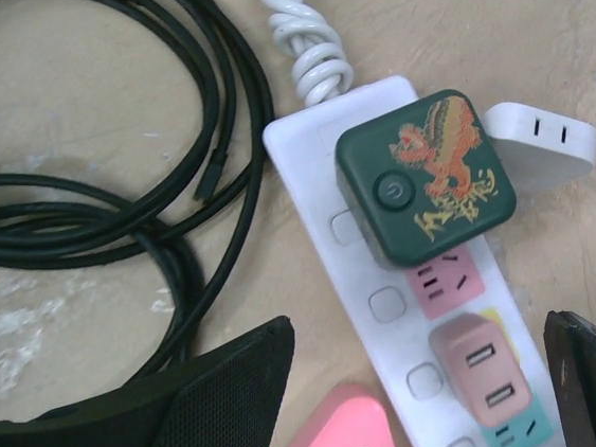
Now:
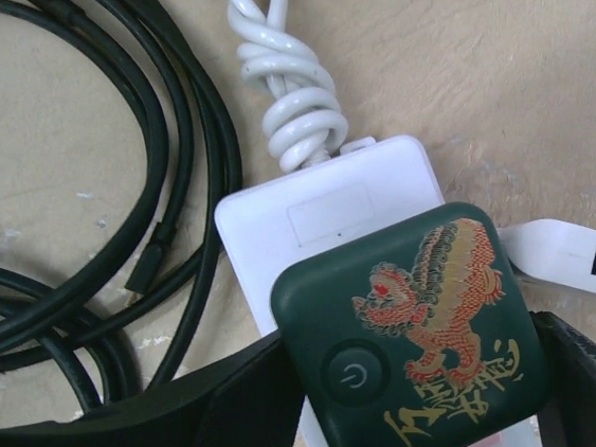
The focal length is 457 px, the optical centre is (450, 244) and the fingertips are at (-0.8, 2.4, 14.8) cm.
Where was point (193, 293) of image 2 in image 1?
[246, 199]
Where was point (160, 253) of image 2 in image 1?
[218, 171]
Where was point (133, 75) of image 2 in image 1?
[187, 40]
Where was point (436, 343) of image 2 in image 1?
[443, 172]
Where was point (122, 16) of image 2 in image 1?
out of view
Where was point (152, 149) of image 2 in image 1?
[208, 93]
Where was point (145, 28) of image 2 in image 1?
[195, 4]
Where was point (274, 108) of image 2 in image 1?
[301, 59]
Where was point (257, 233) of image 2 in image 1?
[297, 146]
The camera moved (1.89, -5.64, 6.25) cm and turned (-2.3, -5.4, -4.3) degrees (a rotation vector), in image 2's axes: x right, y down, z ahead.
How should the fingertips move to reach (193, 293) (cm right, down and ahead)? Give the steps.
Match in image 1: (246, 199)
Lens distortion: small
With the camera's turn undone = (246, 199) rotated by (2.3, 5.4, 4.3) degrees = (299, 169)
Shift in y = 169 − 293 = -124 px
Pixels from centre = 169 − 244 = -75 px
Depth = (focal length × move down − pixels from centre × move ahead) / shift = (457 × (-5.64) − (-75) × 6.25) / (-124) = (-2577.48 − (-468.75)) / (-124) = -2108.73 / (-124) = 17.0 cm
Right of the camera ≈ -9.7 cm
Down from the camera ≈ 1.9 cm
From the fingertips = (right, down, depth) − fingertips = (-9.7, 1.9, 17.0) − (-0.8, 2.4, 14.8) = (-8.9, -0.5, 2.2) cm
Between the fingers? no
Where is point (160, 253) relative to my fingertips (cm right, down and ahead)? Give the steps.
Match in image 1: (218, 171)
Lens distortion: small
With the camera's turn undone = (218, 171) rotated by (2.3, 5.4, 4.3) degrees = (275, 140)
Shift in x = 275 − 160 = 115 px
Pixels from centre = 275 − 450 = -175 px
Depth = (focal length × move right − pixels from centre × move ahead) / shift = (457 × 1.89 − (-175) × 6.25) / 115 = (863.73 − (-1093.75)) / 115 = 1957.48 / 115 = 17.0 cm
Right of the camera = (x − centre x) × depth / focal length = (160 − 450) × 17.0 / 457 = -10.8 cm
Down from the camera = (y − centre y) × depth / focal length = (253 − 244) × 17.0 / 457 = 0.3 cm
From the fingertips = (right, down, depth) − fingertips = (-10.8, 0.3, 17.0) − (-0.8, 2.4, 14.8) = (-10.0, -2.1, 2.2) cm
Between the fingers? no
